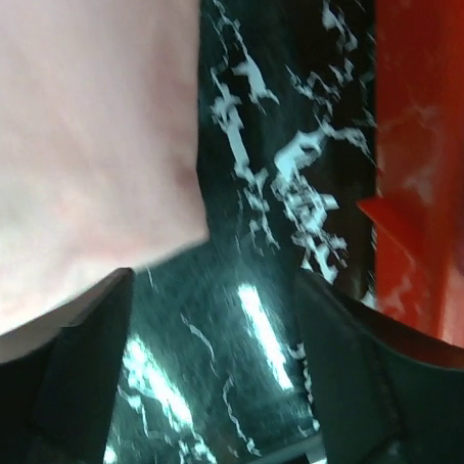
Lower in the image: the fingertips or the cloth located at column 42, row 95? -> The fingertips are lower in the image.
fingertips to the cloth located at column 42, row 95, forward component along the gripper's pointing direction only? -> 51 millimeters.
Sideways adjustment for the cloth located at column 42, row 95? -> 63 millimeters to the left, roughly.
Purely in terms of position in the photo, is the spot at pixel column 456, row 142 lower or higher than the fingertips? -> In the photo, the spot at pixel column 456, row 142 appears higher than the fingertips.
